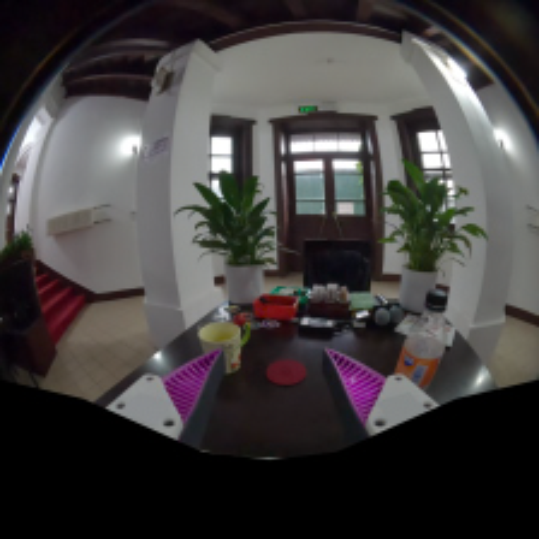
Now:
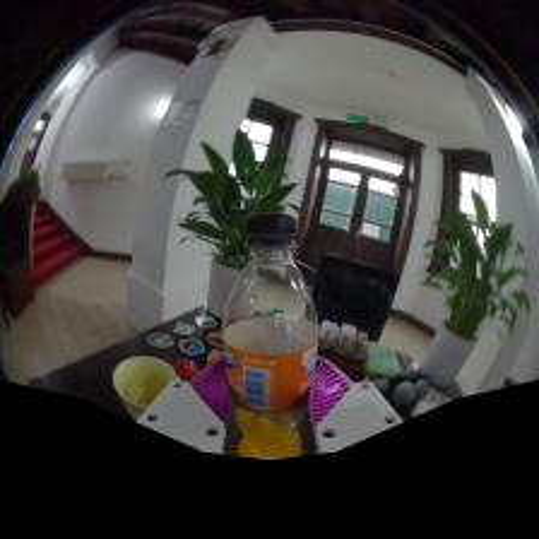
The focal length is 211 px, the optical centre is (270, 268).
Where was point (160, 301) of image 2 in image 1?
[180, 316]
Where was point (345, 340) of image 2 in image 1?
[331, 293]
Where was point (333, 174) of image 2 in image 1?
[298, 166]
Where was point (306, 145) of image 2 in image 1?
[267, 146]
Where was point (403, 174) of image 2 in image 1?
[362, 149]
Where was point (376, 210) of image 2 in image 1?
[346, 189]
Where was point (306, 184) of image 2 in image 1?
[276, 182]
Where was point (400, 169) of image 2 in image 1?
[359, 145]
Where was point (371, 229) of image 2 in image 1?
[346, 207]
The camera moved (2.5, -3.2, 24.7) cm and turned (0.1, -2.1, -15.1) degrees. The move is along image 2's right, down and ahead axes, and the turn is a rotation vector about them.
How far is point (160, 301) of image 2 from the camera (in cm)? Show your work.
In image 1: (180, 316)
Lens distortion: too large to triangulate
Depth ≈ 120.3 cm
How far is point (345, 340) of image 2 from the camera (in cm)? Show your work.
In image 1: (331, 293)
Lens distortion: too large to triangulate
Depth ≈ 47.3 cm
